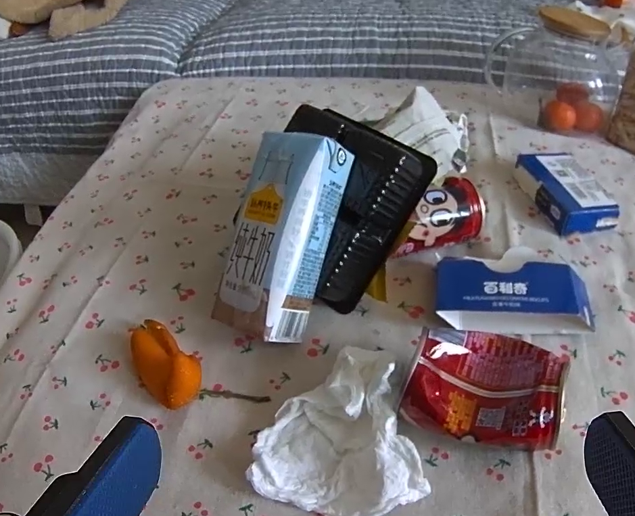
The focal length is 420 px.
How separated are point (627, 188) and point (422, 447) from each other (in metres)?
0.35

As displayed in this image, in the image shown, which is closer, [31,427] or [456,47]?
[31,427]

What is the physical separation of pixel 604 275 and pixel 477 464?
0.19 metres

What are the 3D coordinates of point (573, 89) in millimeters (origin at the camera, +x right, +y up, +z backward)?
(274, 187, -440)

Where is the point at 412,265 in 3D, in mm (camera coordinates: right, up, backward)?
(69, -5, -341)

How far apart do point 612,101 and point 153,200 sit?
494 mm

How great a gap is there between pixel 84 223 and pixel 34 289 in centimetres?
8.5

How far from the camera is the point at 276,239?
0.871 feet

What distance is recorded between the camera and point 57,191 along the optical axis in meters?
0.79

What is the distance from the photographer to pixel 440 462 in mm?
229

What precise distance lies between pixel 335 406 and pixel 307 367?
45 mm

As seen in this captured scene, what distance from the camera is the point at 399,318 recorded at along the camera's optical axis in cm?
30.6

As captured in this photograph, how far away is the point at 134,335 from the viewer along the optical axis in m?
0.28

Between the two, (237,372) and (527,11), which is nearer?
(237,372)

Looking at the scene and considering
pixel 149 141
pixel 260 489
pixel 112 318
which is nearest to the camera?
pixel 260 489

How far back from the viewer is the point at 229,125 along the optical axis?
524 millimetres

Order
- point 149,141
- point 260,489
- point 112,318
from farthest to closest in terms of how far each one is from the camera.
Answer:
point 149,141, point 112,318, point 260,489

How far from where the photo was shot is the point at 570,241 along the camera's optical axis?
349mm

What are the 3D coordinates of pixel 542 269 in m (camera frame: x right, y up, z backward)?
(0.151, -0.008, -0.295)

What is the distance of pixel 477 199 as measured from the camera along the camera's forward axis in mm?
332

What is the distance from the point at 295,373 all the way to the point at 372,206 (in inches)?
4.34

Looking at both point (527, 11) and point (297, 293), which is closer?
point (297, 293)

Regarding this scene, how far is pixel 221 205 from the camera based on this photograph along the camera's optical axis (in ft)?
1.35
